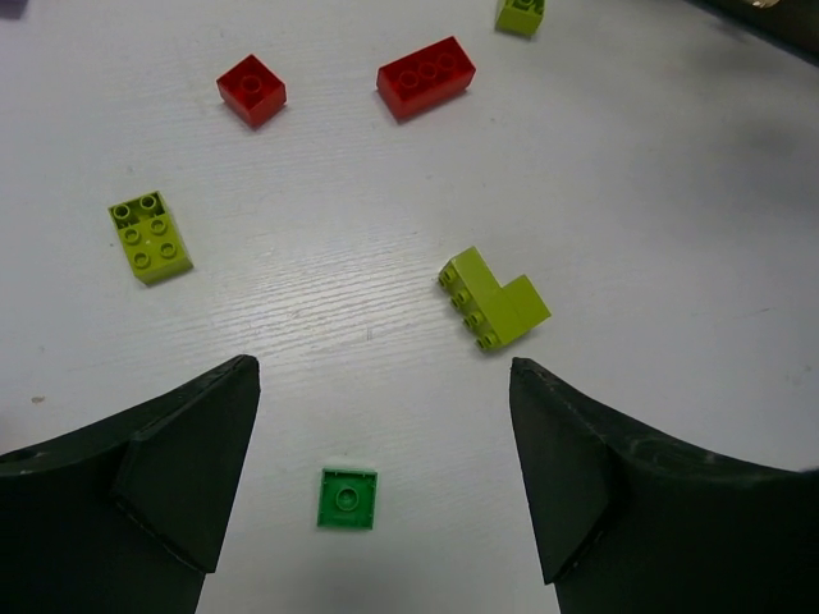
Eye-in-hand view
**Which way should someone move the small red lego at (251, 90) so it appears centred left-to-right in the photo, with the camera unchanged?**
Right

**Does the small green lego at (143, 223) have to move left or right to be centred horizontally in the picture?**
Right

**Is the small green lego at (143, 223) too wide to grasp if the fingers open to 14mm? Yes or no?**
Yes

